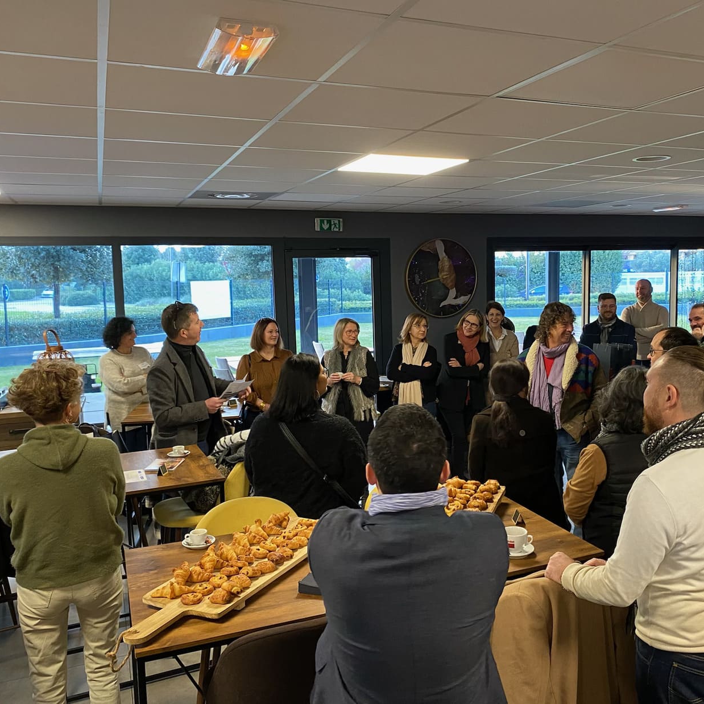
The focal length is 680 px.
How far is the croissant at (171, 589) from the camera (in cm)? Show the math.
Endpoints: (149, 594), (192, 589)
True size ≈ 12.9 cm
Size in pixels = √((192 − 149)² + (594 − 589)²) = 43 px
Distance from the camera = focal length × true size ÷ size in pixels = 680 × 12.9 ÷ 43 = 204.0 cm
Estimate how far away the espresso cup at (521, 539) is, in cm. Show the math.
Endpoints: (517, 525), (517, 557)
True size ≈ 11.2 cm
Size in pixels = 557 − 525 = 32 px
Distance from the camera = focal length × true size ÷ size in pixels = 680 × 11.2 ÷ 32 = 238.0 cm
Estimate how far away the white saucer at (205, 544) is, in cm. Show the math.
Endpoints: (182, 540), (213, 543)
True size ≈ 11.4 cm
Size in pixels = √((213 − 182)² + (543 − 540)²) = 31 px
Distance from the camera = focal length × true size ÷ size in pixels = 680 × 11.4 ÷ 31 = 250.1 cm
